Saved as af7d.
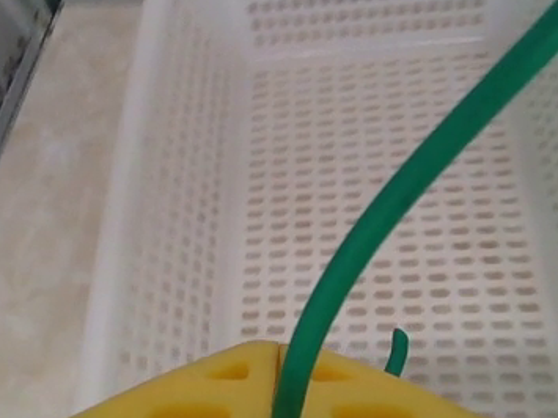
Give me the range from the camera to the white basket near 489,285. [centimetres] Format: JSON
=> {"estimate_cm": 35.9}
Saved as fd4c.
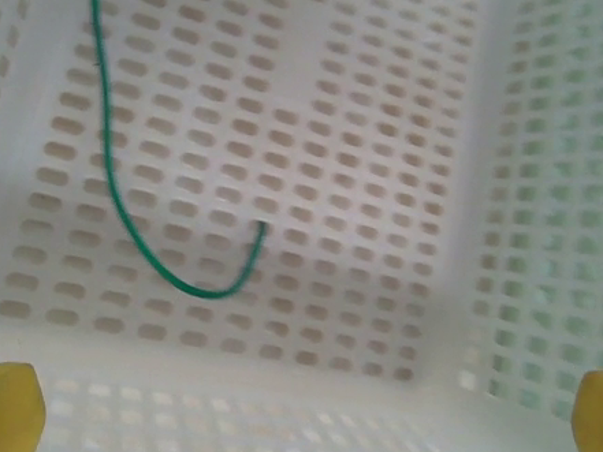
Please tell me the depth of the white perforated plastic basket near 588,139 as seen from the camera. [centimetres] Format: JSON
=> {"estimate_cm": 21.3}
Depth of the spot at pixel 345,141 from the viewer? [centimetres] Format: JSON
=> {"estimate_cm": 23.7}
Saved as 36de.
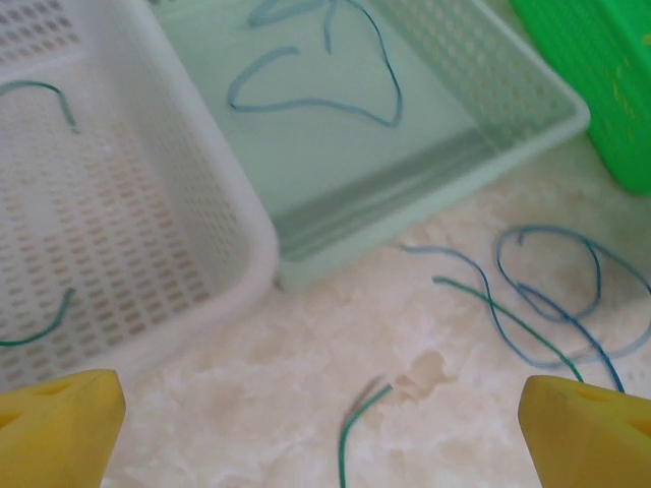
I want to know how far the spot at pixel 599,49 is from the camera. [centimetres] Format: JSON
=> {"estimate_cm": 32.9}
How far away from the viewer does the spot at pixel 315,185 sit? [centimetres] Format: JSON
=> {"estimate_cm": 33.4}
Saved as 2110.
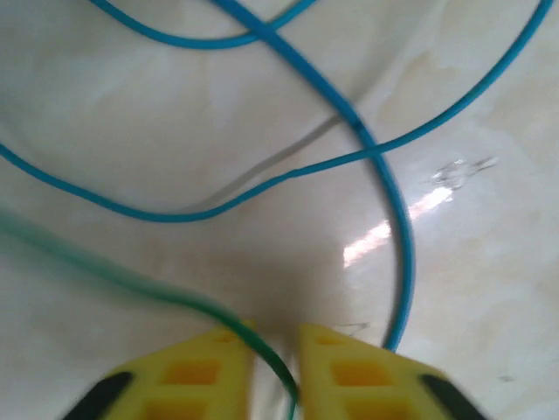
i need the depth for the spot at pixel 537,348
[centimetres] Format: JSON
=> {"estimate_cm": 10.4}
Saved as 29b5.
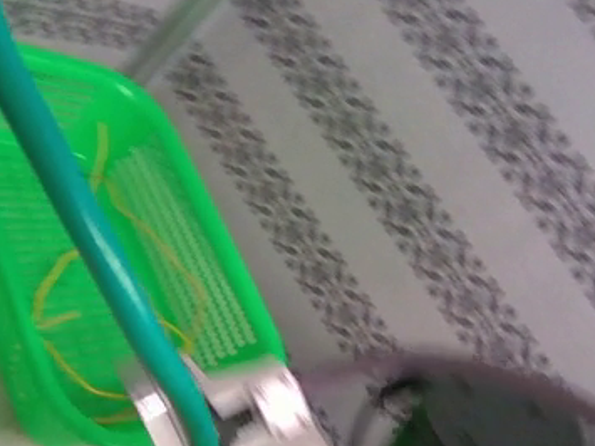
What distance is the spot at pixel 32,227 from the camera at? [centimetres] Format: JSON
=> {"estimate_cm": 59.0}
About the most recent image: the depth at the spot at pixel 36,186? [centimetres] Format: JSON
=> {"estimate_cm": 62.3}
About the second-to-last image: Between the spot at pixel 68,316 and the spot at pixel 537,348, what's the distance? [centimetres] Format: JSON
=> {"estimate_cm": 13.5}
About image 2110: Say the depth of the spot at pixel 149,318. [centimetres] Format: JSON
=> {"estimate_cm": 8.9}
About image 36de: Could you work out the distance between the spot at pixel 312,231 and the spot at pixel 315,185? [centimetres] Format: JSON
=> {"estimate_cm": 4.2}
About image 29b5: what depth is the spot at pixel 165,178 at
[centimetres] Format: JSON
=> {"estimate_cm": 67.1}
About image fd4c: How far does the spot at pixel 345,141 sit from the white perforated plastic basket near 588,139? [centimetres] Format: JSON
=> {"estimate_cm": 9.9}
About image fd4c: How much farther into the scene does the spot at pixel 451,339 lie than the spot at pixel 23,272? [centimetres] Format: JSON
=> {"estimate_cm": 5.6}
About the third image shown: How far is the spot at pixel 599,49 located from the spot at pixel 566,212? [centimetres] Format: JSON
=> {"estimate_cm": 13.7}
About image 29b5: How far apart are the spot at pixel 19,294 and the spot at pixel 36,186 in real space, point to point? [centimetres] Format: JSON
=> {"estimate_cm": 23.2}
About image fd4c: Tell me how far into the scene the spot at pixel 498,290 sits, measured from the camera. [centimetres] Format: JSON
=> {"estimate_cm": 23.1}
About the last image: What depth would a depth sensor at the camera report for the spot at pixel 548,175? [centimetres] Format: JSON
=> {"estimate_cm": 68.4}
